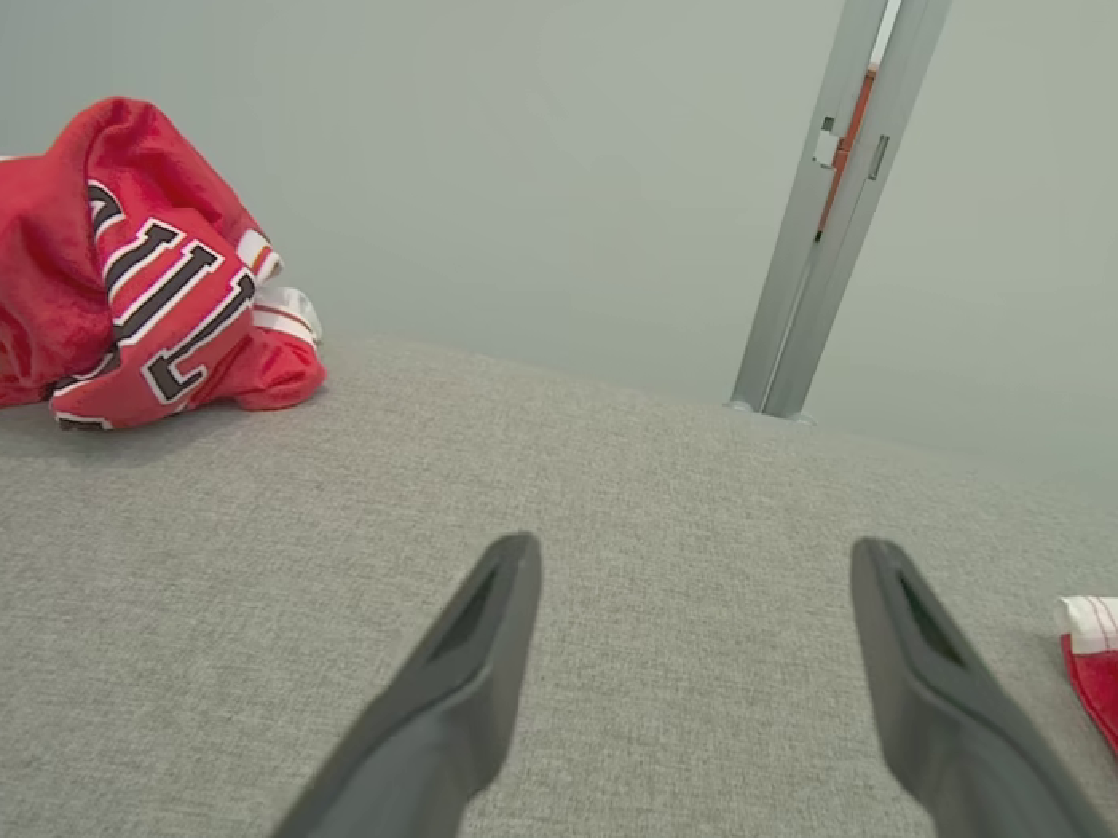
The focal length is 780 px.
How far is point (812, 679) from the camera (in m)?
0.259
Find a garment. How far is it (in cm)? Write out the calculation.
Pixel: (66, 268)
Edges: (39, 154), (72, 424)
Size in the image = √((72 - 39)² + (424 - 154)²) = 272 px
Physical size ≈ 8.9 cm
Depth = focal length × physical size / size in the image = 780 × 8.9 / 272 = 25.5 cm
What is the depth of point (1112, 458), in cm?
80.3
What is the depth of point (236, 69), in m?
0.613
